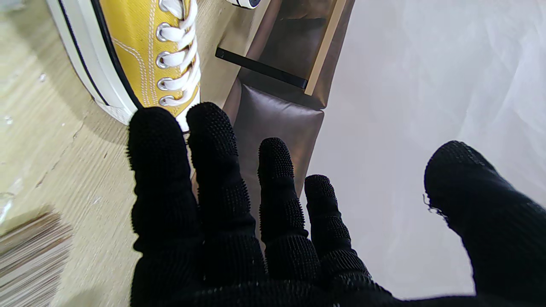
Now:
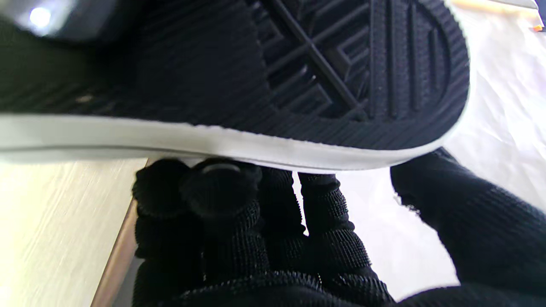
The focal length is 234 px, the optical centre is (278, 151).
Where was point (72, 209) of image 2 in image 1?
hidden
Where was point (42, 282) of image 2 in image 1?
hidden
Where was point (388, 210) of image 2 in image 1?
hidden
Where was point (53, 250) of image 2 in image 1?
hidden
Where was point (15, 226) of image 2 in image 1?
hidden
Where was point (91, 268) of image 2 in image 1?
hidden
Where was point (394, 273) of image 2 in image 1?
[439, 252]
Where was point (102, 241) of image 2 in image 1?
hidden
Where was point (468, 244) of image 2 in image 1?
on the gripper
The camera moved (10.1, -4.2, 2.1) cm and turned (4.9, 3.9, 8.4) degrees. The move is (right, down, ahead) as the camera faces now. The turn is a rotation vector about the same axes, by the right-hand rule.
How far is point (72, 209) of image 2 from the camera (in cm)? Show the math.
Same point in image 1: hidden, so can't triangulate
Depth by eye ≈ 30.3 cm
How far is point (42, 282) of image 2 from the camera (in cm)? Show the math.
Same point in image 1: hidden, so can't triangulate
Depth by eye ≈ 27.7 cm
